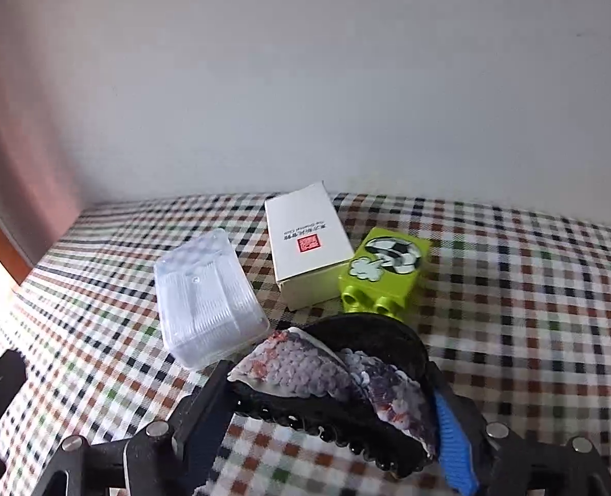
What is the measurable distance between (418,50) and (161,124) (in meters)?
0.223

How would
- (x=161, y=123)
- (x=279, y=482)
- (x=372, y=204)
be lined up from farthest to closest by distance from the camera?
(x=161, y=123) > (x=372, y=204) > (x=279, y=482)

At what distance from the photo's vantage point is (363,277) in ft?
0.447

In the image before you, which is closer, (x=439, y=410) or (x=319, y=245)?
(x=439, y=410)

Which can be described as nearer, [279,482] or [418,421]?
[418,421]

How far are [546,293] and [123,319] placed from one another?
0.270 meters

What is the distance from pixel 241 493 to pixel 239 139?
239 mm

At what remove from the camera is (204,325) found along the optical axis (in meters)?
0.148

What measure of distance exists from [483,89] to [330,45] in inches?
3.82

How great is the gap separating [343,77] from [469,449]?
20.4 centimetres

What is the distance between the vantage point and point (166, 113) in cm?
24.7

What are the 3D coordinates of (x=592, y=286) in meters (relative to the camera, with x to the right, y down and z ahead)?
(0.171, 0.017, 0.130)

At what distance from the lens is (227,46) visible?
0.623 ft

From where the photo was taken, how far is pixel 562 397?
3.78 inches

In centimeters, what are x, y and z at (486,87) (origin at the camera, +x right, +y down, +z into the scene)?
(10.6, -10.1, 15.1)

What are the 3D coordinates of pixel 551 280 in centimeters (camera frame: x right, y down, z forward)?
(14.1, 1.5, 14.2)

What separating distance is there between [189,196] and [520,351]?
300 mm

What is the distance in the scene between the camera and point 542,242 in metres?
0.163

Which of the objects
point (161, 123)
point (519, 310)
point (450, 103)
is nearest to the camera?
point (519, 310)

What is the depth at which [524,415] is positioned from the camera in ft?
0.318

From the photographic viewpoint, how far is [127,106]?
0.828 ft

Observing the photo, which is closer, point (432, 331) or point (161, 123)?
point (432, 331)

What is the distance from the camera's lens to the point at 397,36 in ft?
0.499
